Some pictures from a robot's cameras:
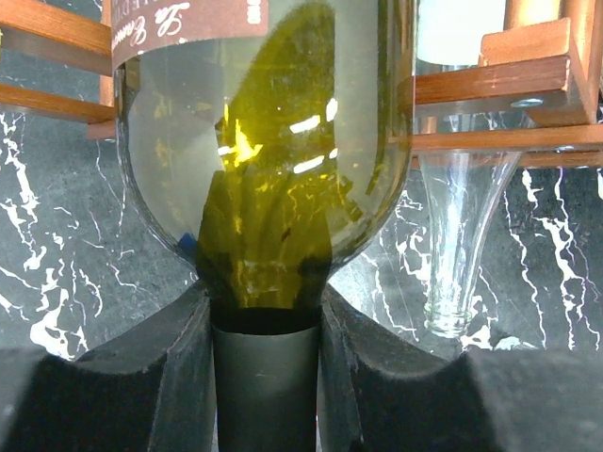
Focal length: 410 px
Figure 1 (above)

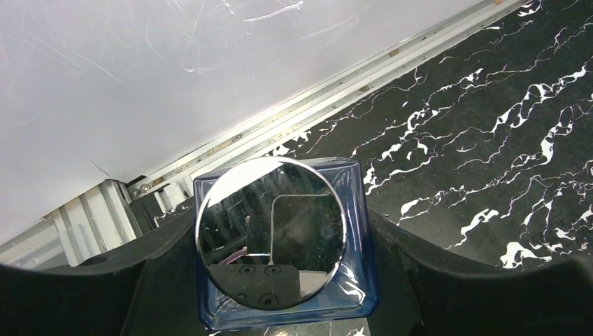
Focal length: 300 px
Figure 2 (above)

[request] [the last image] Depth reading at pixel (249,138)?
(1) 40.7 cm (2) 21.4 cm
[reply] 1
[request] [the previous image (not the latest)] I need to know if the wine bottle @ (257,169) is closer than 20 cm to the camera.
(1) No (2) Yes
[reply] 2
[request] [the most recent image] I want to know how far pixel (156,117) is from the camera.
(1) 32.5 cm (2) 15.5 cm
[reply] 1
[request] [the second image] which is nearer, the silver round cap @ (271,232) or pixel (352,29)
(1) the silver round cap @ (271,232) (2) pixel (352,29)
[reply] 1
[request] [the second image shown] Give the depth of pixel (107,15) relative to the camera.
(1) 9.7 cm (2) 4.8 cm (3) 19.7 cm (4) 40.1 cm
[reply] 3
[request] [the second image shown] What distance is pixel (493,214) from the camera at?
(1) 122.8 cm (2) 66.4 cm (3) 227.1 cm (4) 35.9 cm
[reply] 4
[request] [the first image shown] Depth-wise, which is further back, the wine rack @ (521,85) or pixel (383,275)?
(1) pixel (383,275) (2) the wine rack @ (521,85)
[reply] 1
